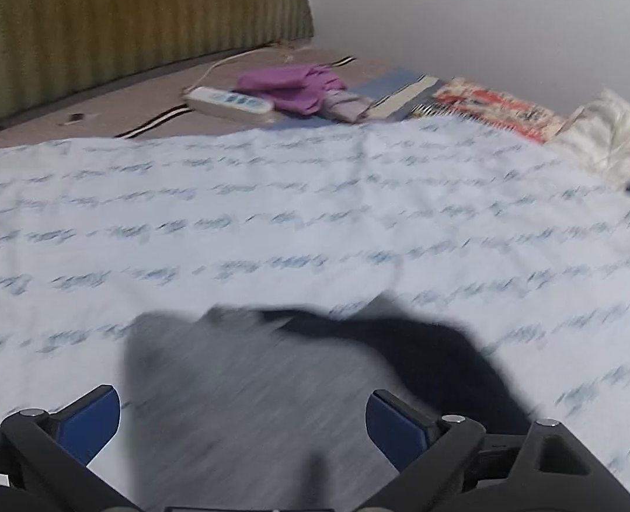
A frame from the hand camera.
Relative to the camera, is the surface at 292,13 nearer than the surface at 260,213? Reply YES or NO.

NO

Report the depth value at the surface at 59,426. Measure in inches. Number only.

3.6

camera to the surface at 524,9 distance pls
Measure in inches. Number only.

58.9

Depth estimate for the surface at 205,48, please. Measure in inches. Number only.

50.2

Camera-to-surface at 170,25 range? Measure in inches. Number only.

43.1

